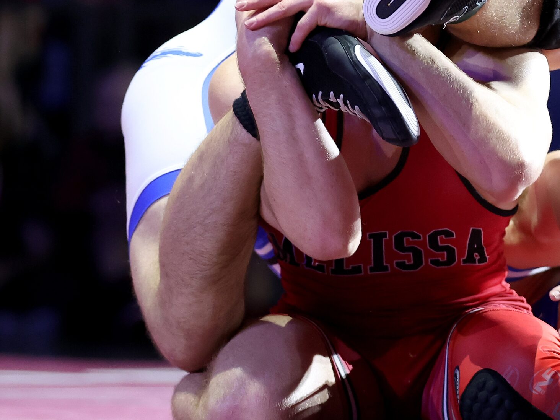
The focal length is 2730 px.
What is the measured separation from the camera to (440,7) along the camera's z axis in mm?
3941

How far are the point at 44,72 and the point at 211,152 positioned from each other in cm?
800

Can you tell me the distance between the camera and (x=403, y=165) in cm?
449

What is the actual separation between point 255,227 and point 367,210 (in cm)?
19

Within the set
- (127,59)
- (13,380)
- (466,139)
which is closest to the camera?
(466,139)

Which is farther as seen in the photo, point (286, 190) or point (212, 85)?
point (212, 85)

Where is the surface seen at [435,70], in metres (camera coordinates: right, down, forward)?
(0.23, -0.21, 4.03)

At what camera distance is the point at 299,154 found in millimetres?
4048

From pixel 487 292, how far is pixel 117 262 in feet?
21.7

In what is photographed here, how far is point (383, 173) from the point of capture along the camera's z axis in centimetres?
448

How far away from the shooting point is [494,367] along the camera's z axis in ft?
13.9

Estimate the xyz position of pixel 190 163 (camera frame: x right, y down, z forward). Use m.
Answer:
(-0.15, -0.08, 4.43)

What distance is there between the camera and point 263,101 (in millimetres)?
4079

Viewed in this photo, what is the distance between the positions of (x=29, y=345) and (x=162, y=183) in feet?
20.1

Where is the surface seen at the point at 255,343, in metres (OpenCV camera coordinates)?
(-0.04, 0.22, 4.42)

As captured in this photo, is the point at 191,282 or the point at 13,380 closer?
the point at 191,282

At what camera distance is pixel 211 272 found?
4.38 meters

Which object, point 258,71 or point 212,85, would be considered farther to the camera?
point 212,85

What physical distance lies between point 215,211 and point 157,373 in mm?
5003

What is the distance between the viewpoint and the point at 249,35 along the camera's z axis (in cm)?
416

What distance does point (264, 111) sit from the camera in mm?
4080

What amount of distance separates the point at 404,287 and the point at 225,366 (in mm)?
399

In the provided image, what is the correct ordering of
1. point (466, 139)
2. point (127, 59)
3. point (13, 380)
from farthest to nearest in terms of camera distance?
1. point (127, 59)
2. point (13, 380)
3. point (466, 139)
